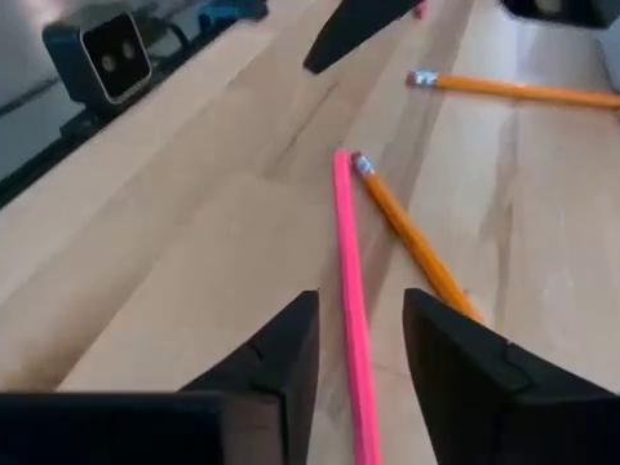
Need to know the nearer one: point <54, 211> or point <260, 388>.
point <260, 388>
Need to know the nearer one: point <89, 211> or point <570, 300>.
point <570, 300>
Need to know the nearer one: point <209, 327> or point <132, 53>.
point <209, 327>
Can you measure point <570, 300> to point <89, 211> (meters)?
~0.22 metres
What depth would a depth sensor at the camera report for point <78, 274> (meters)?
~0.18 metres
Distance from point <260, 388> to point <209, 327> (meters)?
~0.10 metres
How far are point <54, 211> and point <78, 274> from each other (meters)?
~0.05 metres
